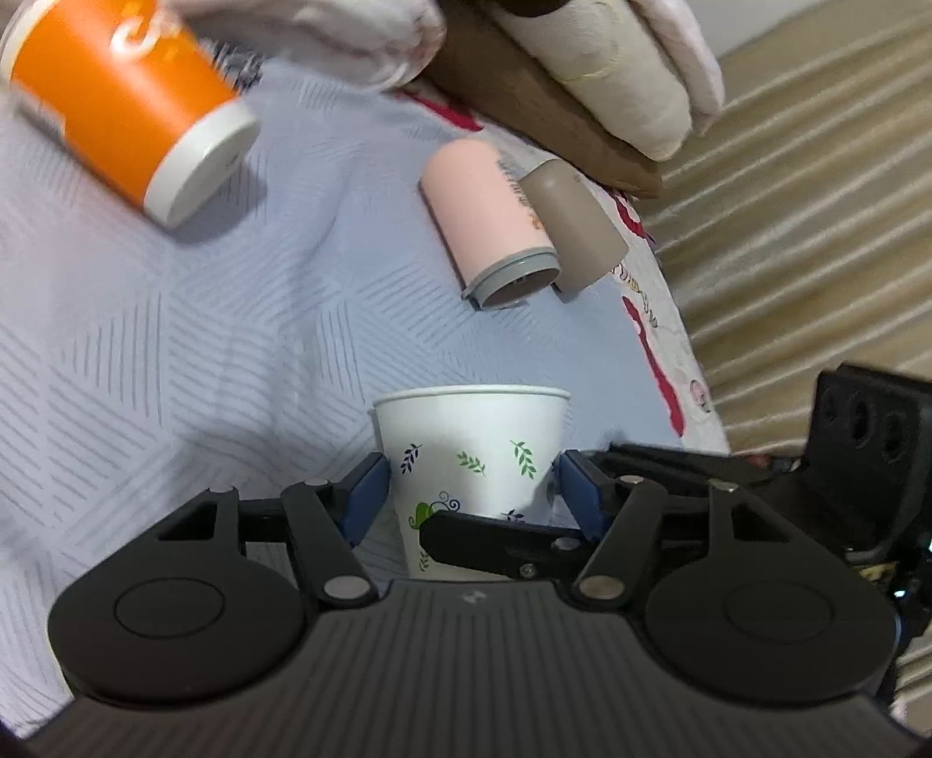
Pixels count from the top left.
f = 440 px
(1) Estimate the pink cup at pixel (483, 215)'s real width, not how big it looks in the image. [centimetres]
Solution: Something like 6.2 cm.
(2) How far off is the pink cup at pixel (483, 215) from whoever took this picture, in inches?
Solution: Maybe 10.2 in.
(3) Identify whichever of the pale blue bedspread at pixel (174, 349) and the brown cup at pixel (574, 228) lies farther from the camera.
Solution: I'd go with the brown cup.
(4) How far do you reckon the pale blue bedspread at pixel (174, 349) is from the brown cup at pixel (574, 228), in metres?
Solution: I get 0.303 m.
